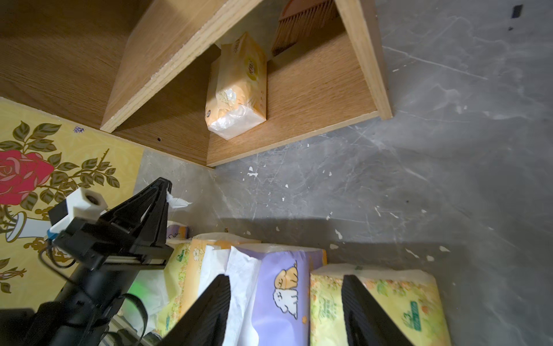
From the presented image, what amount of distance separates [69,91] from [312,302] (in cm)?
33.8

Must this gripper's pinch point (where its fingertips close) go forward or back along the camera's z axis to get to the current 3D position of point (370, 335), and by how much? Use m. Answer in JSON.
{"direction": "back", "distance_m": 0.029}

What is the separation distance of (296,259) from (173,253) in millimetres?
211

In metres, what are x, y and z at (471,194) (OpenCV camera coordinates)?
(0.157, 0.016, 0.161)

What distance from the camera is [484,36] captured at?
18.1cm

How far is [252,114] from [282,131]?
0.05 meters

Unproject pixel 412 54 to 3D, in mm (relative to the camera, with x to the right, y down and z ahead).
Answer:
(144, -123, 214)

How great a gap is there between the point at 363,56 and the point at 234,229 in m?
0.27

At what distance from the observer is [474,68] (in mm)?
180

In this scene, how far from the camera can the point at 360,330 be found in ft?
0.25

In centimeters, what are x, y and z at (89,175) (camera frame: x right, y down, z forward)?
(-55.3, 0.3, 55.4)

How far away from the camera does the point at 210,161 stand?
353 mm

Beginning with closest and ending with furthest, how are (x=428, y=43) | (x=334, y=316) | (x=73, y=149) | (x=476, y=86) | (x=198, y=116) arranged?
1. (x=334, y=316)
2. (x=476, y=86)
3. (x=428, y=43)
4. (x=198, y=116)
5. (x=73, y=149)

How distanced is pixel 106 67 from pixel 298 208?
0.31 m

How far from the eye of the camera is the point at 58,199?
20.25 inches

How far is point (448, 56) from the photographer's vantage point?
195 millimetres

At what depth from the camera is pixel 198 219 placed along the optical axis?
36.5cm

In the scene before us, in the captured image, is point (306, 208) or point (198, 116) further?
point (198, 116)

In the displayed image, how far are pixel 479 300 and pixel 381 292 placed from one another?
0.254 ft

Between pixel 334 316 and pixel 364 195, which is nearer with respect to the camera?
pixel 334 316

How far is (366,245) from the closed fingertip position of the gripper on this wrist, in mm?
132

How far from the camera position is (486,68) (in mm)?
175

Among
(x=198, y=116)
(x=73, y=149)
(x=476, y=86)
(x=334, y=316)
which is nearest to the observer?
(x=334, y=316)

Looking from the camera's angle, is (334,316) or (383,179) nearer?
(334,316)

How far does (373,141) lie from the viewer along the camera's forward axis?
21.6 cm

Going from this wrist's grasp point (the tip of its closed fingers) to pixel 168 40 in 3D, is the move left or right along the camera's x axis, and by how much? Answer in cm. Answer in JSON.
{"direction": "left", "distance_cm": 9.7}

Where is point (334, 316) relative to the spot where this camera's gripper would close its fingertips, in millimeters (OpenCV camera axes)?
(39, 51, 53)
